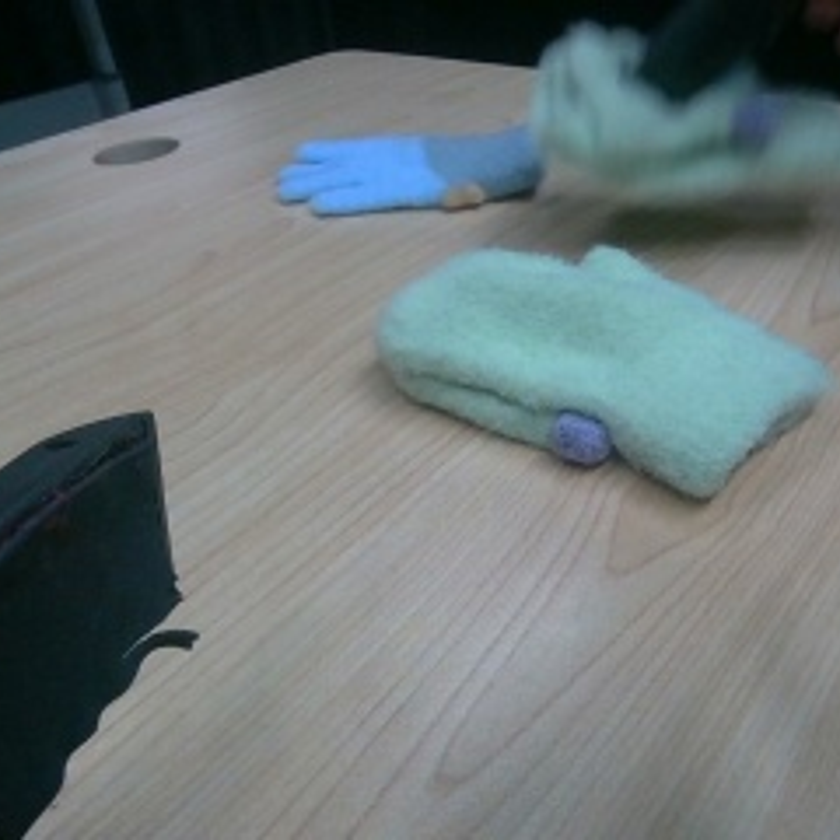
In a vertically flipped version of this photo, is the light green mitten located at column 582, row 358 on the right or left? right
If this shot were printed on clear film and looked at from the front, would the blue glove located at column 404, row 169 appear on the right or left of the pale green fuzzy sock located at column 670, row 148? left
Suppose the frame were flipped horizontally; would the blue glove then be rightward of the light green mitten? yes
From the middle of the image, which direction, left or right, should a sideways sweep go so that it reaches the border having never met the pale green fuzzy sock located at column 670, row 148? left
